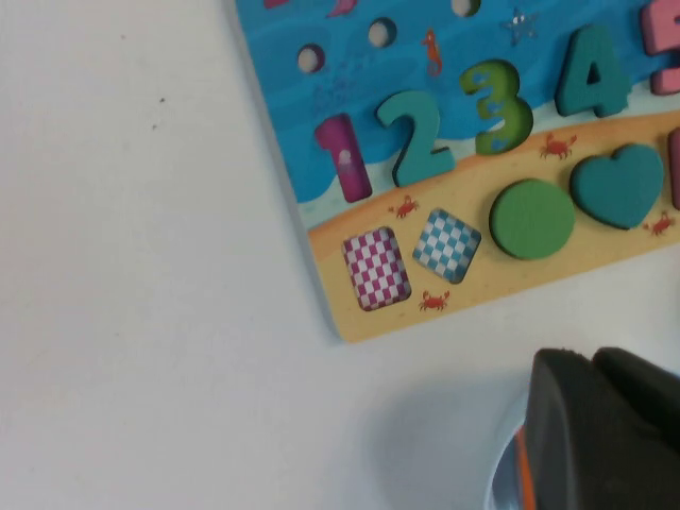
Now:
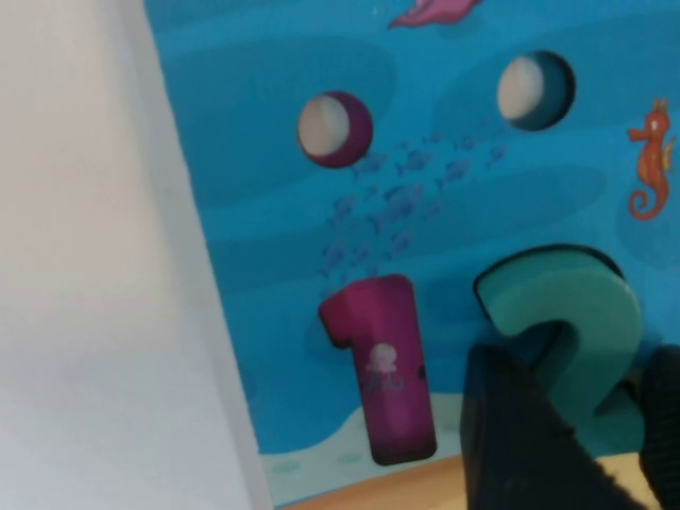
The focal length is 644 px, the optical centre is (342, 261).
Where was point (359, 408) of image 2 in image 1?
[336, 176]
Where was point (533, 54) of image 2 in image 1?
[380, 20]
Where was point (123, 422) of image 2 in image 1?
[242, 196]
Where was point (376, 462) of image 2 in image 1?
[347, 201]
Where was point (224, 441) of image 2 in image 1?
[284, 202]
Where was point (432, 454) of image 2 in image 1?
[371, 194]
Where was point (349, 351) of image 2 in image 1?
[328, 150]
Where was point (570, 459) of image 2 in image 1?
on the gripper
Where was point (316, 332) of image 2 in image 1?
[315, 141]
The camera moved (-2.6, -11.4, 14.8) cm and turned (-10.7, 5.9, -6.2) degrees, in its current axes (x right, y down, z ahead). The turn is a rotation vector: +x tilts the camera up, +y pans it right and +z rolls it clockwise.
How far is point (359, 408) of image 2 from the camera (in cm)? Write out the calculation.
Match in image 1: (336, 176)
Lens distortion: small
With the camera's turn undone = (336, 176) rotated by (10.7, -5.9, 6.2) degrees = (284, 44)
Shift in y = 44 − 408 = -364 px
Pixels from centre = 44 − 261 = -217 px
Depth = (focal length × move down − pixels from centre × move ahead) ÷ shift = (644 × (-11.4) − (-217) × 14.8) ÷ (-364) = (-7341.6 − (-3211.6)) ÷ (-364) = -4130 ÷ (-364) = 11.3 cm
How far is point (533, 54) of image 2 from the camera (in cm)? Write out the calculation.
Match in image 1: (380, 20)
Lens distortion: small
With the camera's turn undone = (380, 20) rotated by (10.7, -5.9, 6.2) degrees = (349, -126)
Shift in x = 349 − 533 = -184 px
Pixels from centre = 349 − 342 = 7 px
Depth = (focal length × move right − pixels from centre × move ahead) ÷ shift = (644 × (-2.6) − 7 × 14.8) ÷ (-184) = (-1674.4 − 103.6) ÷ (-184) = -1778 ÷ (-184) = 9.7 cm
